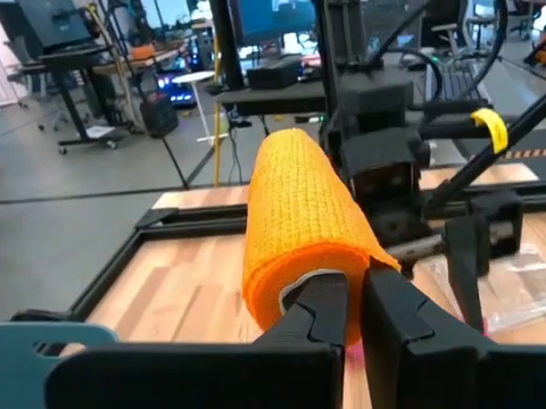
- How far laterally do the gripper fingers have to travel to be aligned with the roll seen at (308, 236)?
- 1.2 centimetres left.
